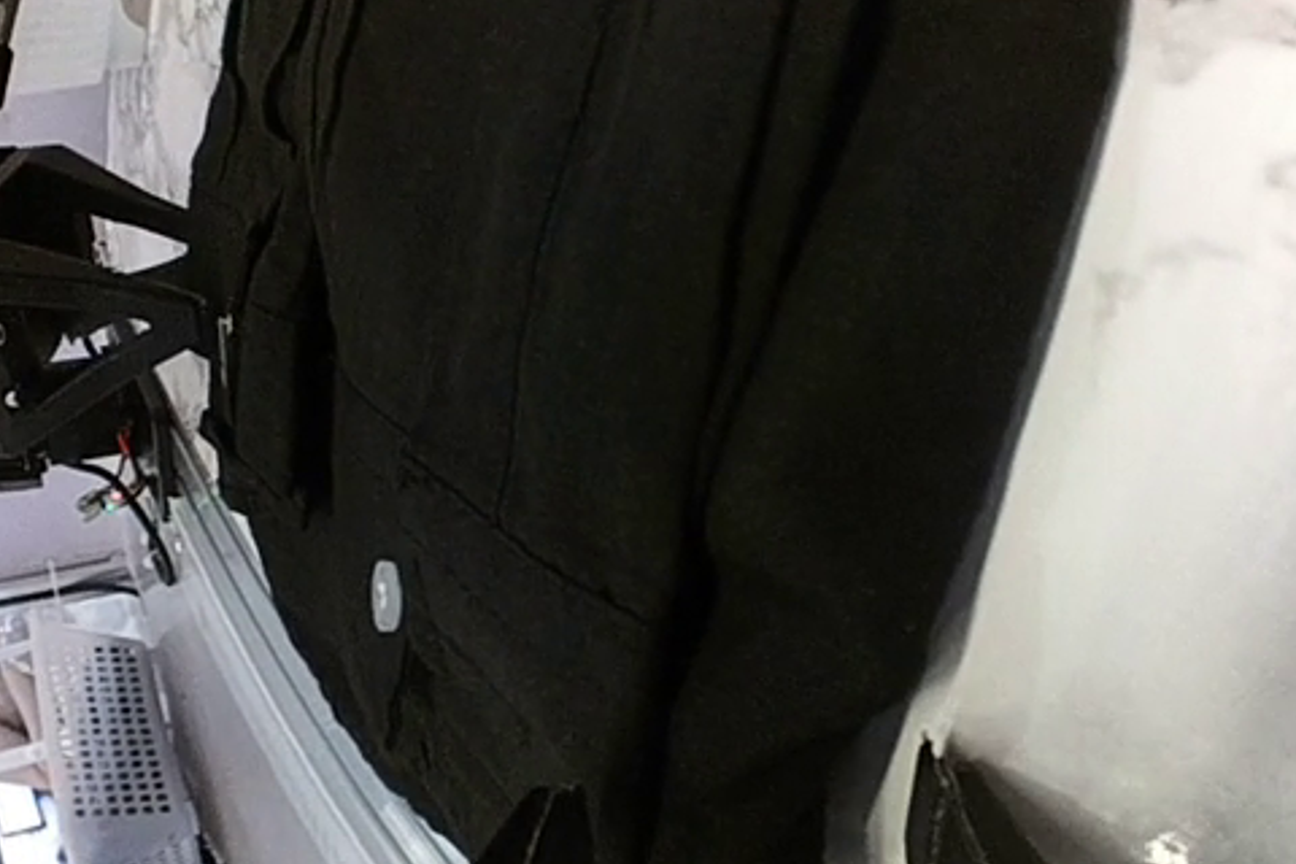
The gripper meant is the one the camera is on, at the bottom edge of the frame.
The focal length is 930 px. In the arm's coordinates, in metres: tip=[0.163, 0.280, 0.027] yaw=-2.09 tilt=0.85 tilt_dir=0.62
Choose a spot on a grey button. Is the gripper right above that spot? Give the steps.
Grey button: pixel (387, 579)
Going straight down, the gripper lands at: (833, 776)
Error right in the image ≈ -0.105 m
Error up in the image ≈ -0.001 m
Image right, in the arm's axes = (cos(yaw), sin(yaw)) = (cos(-2.09), sin(-2.09)) = (-0.496, -0.868)
Image up, in the arm's axes = (-sin(yaw), cos(yaw)) = (0.868, -0.496)
Move = error right × image right + error up × image up = -0.105 × (-0.496, -0.868) + (-0.001) × (0.868, -0.496) = (0.051, 0.092) m
Goal = tip + move = (0.163, 0.280) + (0.051, 0.092) = (0.214, 0.372) m
Length of the move = √(0.051² + 0.092²) = 0.105 m
Lined up (within 0.02 m)? 0.105 ≥ 0.02, so no
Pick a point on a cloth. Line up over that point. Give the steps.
Cloth: pixel (668, 52)
Going straight down, the gripper lands at: (833, 776)
Error right in the image ≈ -0.019 m
Error up in the image ≈ 0.085 m
Image right, in the arm's axes = (cos(yaw), sin(yaw)) = (cos(-2.09), sin(-2.09)) = (-0.496, -0.868)
Image up, in the arm's axes = (-sin(yaw), cos(yaw)) = (0.868, -0.496)
Move = error right × image right + error up × image up = -0.019 × (-0.496, -0.868) + 0.085 × (0.868, -0.496) = (0.083, -0.026) m
Goal = tip + move = (0.163, 0.280) + (0.083, -0.026) = (0.246, 0.254) m
Length of the move = √(0.083² + (-0.026)²) = 0.087 m
Lined up to begin with (within 0.02 m)? 0.087 ≥ 0.02, so no
